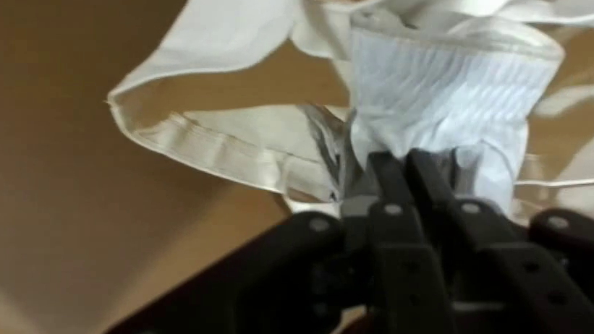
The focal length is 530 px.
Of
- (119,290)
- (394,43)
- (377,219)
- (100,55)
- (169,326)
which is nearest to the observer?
(169,326)

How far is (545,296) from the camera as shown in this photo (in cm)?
9.1

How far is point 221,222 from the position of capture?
29.3cm

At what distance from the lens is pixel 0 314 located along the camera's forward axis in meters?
0.28

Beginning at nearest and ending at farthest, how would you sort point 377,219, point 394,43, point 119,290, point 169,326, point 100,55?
1. point 169,326
2. point 377,219
3. point 394,43
4. point 119,290
5. point 100,55

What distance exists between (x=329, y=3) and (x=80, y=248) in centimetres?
18.9

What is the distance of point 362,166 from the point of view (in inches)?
6.53

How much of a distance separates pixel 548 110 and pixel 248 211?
0.17m

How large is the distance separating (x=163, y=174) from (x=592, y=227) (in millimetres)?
235

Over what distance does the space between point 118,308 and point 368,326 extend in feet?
0.71

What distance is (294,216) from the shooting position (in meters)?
0.12

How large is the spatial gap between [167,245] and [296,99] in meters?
0.10

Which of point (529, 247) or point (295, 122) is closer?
point (529, 247)

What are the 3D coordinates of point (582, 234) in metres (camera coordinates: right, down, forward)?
(0.063, 0.015, 0.117)

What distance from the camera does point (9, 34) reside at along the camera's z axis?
347mm

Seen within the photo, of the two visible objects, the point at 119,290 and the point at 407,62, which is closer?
the point at 407,62

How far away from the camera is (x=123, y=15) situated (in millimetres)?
369

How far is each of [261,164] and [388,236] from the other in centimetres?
16.5

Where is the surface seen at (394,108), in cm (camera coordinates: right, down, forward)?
(3.1, -1.9, 16.8)

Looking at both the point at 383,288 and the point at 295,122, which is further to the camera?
the point at 295,122

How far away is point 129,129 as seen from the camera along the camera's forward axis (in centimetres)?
25.5

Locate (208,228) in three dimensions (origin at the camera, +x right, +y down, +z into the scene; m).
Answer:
(-0.048, 0.033, 0.292)

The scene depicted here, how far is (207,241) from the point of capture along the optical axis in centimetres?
28.9
